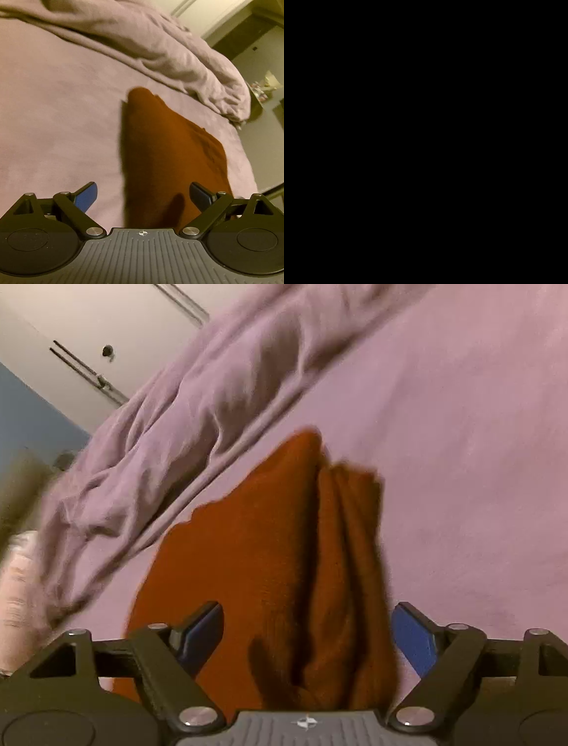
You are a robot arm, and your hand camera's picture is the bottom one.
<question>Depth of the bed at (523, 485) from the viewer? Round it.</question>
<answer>16 cm.</answer>
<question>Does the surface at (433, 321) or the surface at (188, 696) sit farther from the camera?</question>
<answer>The surface at (433, 321).</answer>
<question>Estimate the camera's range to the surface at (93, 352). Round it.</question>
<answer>194 cm.</answer>
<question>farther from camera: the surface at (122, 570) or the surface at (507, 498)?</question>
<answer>The surface at (122, 570).</answer>
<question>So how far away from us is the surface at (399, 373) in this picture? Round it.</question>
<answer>29 cm.</answer>
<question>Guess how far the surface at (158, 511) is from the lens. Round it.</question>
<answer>59 cm.</answer>
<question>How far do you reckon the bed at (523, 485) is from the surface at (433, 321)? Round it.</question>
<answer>23 cm.</answer>
